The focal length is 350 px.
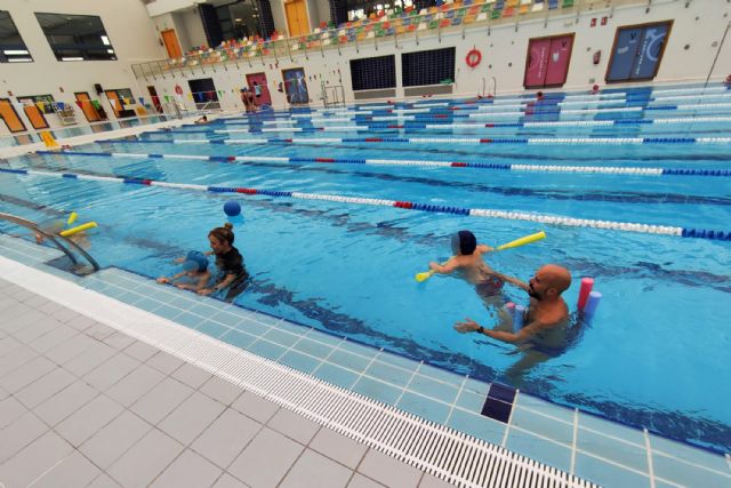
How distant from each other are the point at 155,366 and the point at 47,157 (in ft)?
43.6

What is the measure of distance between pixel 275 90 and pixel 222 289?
19266 millimetres

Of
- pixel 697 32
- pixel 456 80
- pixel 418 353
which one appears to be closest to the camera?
pixel 418 353

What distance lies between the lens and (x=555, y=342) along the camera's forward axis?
235cm

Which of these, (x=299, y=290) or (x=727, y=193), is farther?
(x=727, y=193)

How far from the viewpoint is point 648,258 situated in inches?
132

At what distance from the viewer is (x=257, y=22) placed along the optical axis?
2273 cm

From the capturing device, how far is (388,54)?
1619cm

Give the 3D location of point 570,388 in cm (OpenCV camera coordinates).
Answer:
(131, 92, 222)

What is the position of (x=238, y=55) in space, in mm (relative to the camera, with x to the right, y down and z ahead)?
(-7293, -10792, 19953)

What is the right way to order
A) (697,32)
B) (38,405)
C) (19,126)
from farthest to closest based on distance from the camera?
(19,126) > (697,32) > (38,405)

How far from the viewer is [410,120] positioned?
11.1 meters

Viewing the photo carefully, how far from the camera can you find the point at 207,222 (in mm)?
5199

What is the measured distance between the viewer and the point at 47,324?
2.62m

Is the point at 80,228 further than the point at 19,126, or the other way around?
the point at 19,126

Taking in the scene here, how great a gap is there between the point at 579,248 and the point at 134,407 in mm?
3927

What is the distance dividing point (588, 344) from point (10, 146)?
19358mm

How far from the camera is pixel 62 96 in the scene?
19797 mm

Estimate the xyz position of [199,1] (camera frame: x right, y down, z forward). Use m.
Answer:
(-9.76, -14.21, 20.45)

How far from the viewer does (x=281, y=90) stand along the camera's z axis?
1972cm

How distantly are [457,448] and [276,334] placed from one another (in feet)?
4.50

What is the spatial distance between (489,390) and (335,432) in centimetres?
82

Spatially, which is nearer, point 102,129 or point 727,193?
point 727,193
